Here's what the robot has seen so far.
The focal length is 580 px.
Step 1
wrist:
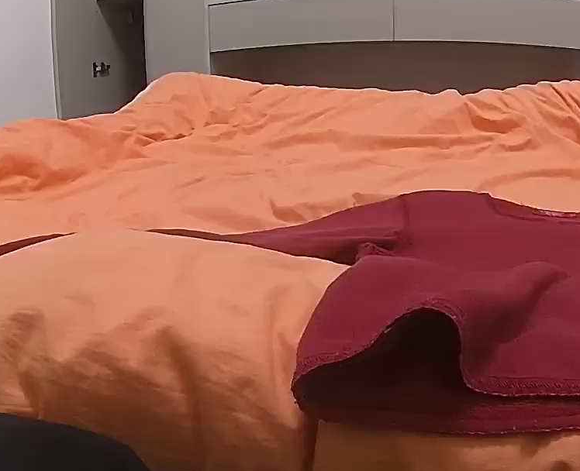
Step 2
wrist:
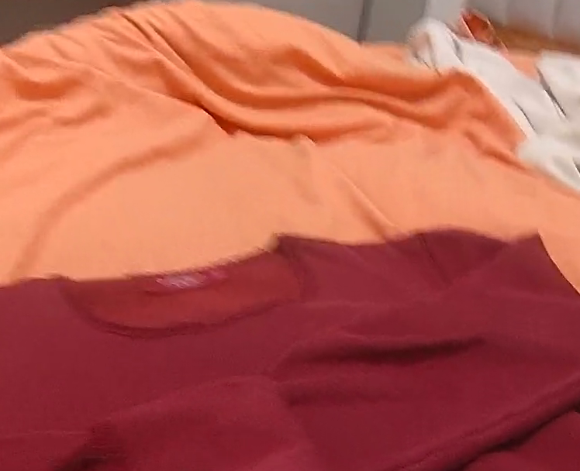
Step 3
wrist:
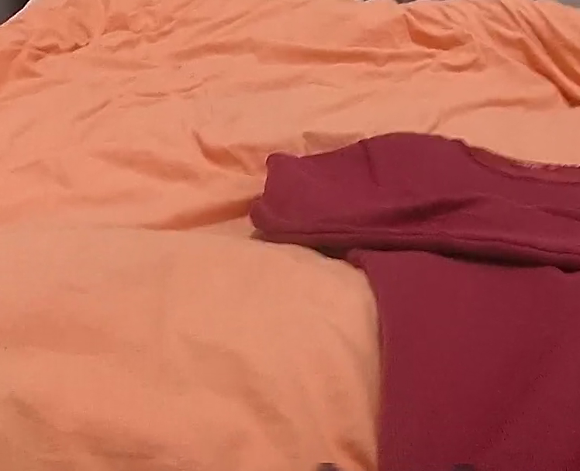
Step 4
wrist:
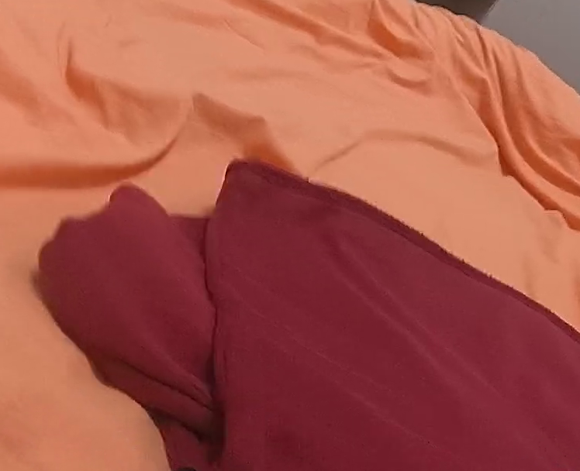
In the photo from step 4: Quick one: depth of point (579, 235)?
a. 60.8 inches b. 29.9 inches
b
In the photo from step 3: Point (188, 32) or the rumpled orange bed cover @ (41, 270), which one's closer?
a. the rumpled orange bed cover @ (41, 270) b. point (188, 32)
a
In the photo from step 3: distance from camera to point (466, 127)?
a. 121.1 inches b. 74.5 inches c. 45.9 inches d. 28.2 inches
d
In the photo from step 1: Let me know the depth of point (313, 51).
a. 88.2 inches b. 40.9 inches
a
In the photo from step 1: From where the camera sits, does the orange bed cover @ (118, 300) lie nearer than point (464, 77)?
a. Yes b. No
a
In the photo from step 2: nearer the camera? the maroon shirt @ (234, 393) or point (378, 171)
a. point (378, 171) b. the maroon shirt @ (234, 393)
b
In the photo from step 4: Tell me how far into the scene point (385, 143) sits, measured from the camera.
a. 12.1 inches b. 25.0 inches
b
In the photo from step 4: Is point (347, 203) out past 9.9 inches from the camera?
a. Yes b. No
a
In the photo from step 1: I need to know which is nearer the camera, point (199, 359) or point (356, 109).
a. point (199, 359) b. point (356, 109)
a
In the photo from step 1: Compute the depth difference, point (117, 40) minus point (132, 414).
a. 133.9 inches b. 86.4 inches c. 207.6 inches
b
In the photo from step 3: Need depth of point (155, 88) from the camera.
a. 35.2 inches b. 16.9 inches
a
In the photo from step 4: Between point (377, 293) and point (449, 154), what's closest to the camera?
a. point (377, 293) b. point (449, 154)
a
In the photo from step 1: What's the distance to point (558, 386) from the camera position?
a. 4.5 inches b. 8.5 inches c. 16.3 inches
b
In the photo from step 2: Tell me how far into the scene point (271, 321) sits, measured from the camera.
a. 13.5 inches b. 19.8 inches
a
